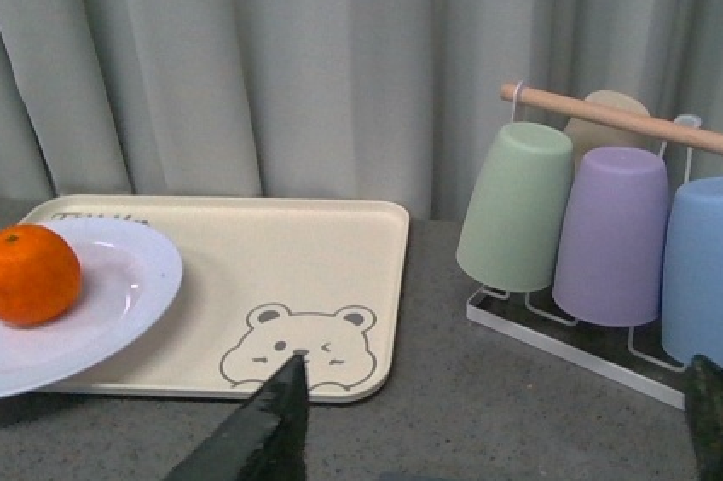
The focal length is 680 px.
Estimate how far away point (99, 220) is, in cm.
62.7
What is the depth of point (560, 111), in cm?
50.0
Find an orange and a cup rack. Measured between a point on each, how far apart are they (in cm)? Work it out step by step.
Orange: pixel (24, 272), depth: about 50.7 cm
Cup rack: pixel (630, 357), depth: about 49.2 cm
Offset in the image plane: about 45.4 cm
Depth offset = 50.7 - 49.2 = 1.5 cm
Straight-line distance = sqrt(offset in the image plane^2 + depth offset^2) = sqrt(45.4^2 + 1.5^2) = 45.4 cm
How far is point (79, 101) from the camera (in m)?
0.66
